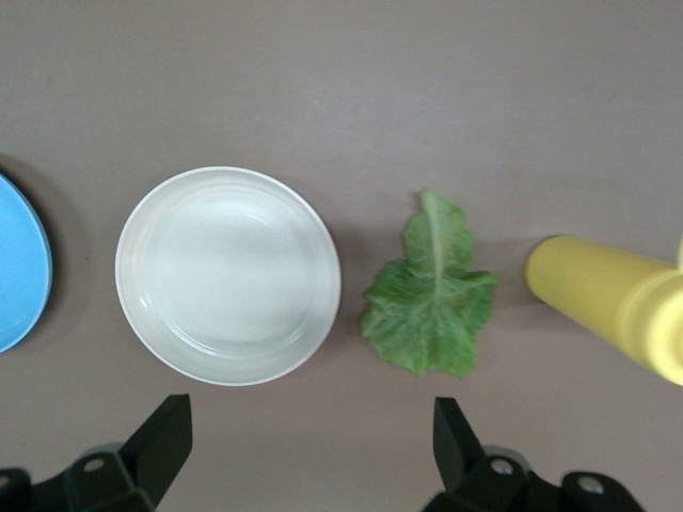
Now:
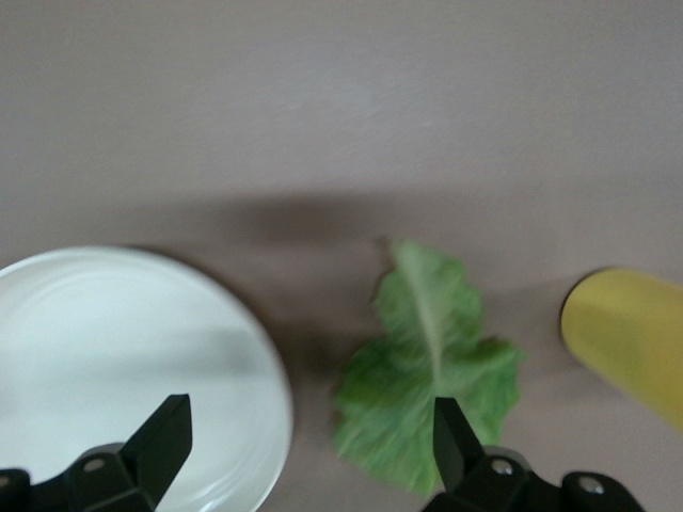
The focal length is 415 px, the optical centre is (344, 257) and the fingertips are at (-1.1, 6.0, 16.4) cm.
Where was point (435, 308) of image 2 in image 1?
[442, 238]
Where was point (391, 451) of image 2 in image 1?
[400, 337]
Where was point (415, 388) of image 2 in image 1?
[422, 293]
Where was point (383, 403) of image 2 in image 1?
[399, 301]
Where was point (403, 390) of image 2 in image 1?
[414, 293]
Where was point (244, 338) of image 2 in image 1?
[315, 236]
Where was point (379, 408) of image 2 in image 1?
[396, 303]
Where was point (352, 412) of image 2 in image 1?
[378, 304]
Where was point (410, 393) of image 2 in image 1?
[418, 296]
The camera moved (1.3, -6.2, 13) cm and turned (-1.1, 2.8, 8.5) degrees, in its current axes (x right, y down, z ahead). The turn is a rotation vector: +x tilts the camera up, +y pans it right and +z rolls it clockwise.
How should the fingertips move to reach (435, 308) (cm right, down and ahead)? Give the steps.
In image 1: (442, 238)
Lens distortion: small
With the camera's turn undone = (442, 238) rotated by (1.1, -2.8, -8.5) degrees = (417, 218)
Disparity in y = 218 − 308 = -90 px
Pixels from centre = 218 − 257 = -39 px
Depth = (focal length × move down − pixels from centre × move ahead) / disparity = (415 × (-6.2) − (-39) × 13) / (-90) = (-2573 − (-507)) / (-90) = -2066 / (-90) = 23.0 cm
Right of the camera = (x − centre x) × depth / focal length = (435 − 344) × 23.0 / 415 = 5.0 cm
Down from the camera = (y − centre y) × depth / focal length = (308 − 257) × 23.0 / 415 = 2.8 cm
From the fingertips = (right, down, depth) − fingertips = (5.0, 2.8, 23.0) − (-1.1, 6.0, 16.4) = (6.1, -3.2, 6.6) cm
Between the fingers? no
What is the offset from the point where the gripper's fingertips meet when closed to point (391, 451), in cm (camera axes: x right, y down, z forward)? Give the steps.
In image 1: (400, 337)
Lens distortion: small
With the camera's turn undone = (400, 337) rotated by (1.1, -2.8, -8.5) degrees = (390, 321)
Disparity in y = 321 − 451 = -130 px
Pixels from centre = 321 − 257 = 64 px
Depth = (focal length × move down − pixels from centre × move ahead) / disparity = (415 × (-6.2) − 64 × 13) / (-130) = (-2573 − 832) / (-130) = -3405 / (-130) = 26.2 cm
Right of the camera ≈ 3.0 cm
Down from the camera ≈ 12.4 cm
From the fingertips = (right, down, depth) − fingertips = (3.0, 12.4, 26.2) − (-1.1, 6.0, 16.4) = (4.1, 6.4, 9.8) cm
Between the fingers? no
